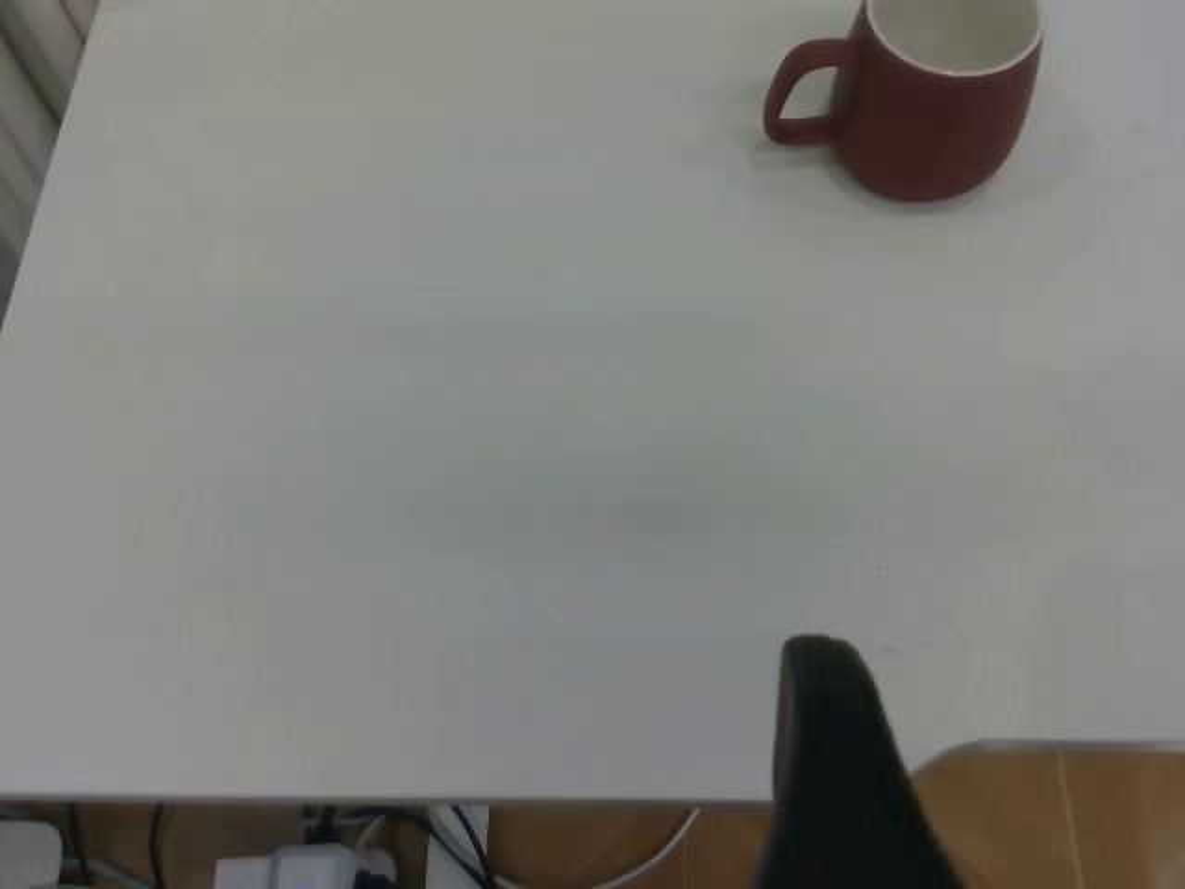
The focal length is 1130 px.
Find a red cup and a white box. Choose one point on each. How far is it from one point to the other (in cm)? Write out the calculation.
Red cup: at (928, 91), depth ~ 49.7 cm
White box: at (306, 860), depth ~ 160.8 cm
Gap across the image ~ 91.7 cm
Depth gap = 160.8 - 49.7 = 111.1 cm
Straight-line distance = sqrt(gap across the image**2 + depth gap**2) = sqrt(91.7**2 + 111.1**2) = 144.1 cm
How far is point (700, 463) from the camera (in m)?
0.52
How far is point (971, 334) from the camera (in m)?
0.55
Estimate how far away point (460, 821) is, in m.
1.64
